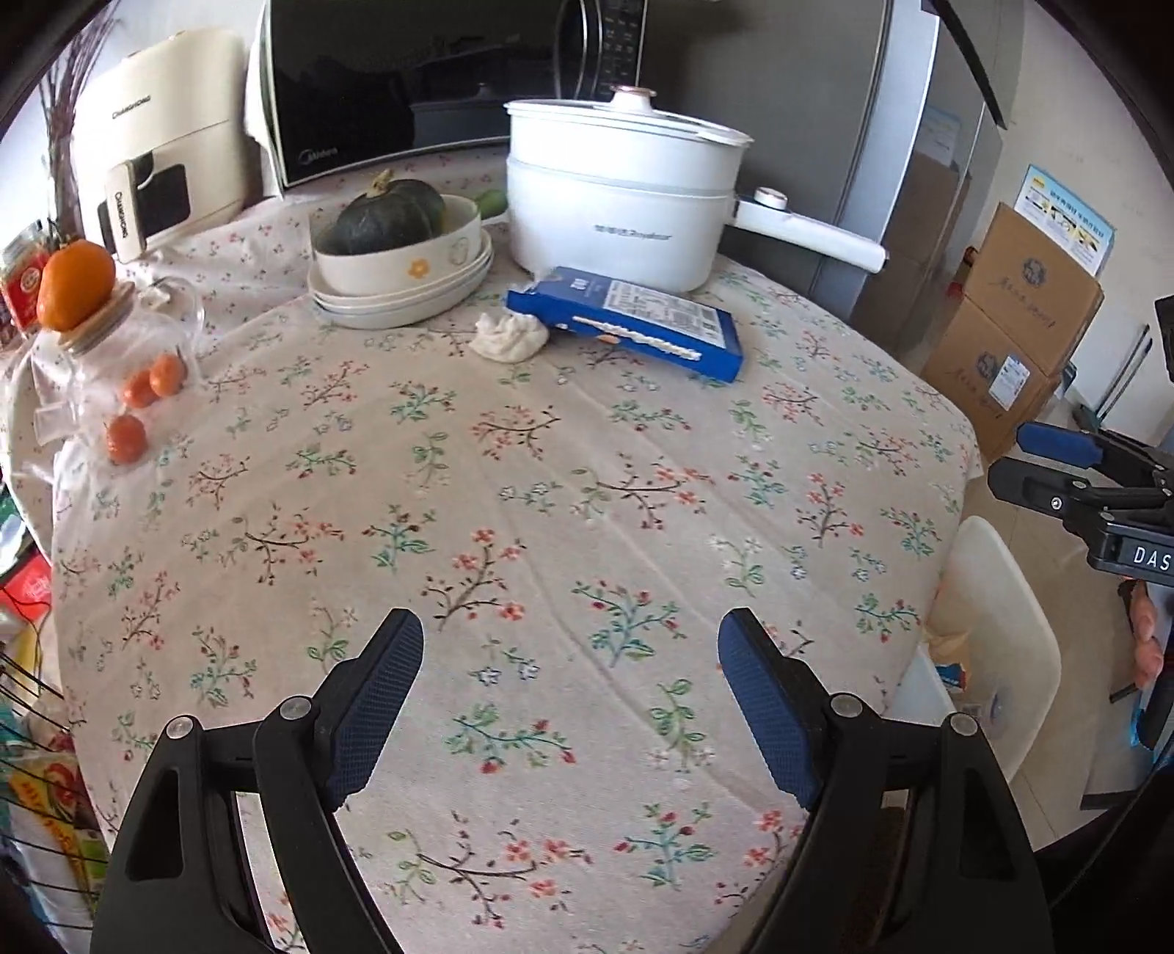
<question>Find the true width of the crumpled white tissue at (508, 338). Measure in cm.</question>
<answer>5.2 cm</answer>
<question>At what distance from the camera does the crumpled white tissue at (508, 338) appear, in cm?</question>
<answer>30.3 cm</answer>
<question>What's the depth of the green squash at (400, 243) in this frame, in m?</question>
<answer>0.302 m</answer>
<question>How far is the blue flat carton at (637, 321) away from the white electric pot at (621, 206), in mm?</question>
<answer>111 mm</answer>
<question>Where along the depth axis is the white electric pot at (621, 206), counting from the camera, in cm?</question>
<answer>30.9 cm</answer>
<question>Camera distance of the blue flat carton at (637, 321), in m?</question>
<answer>0.299 m</answer>
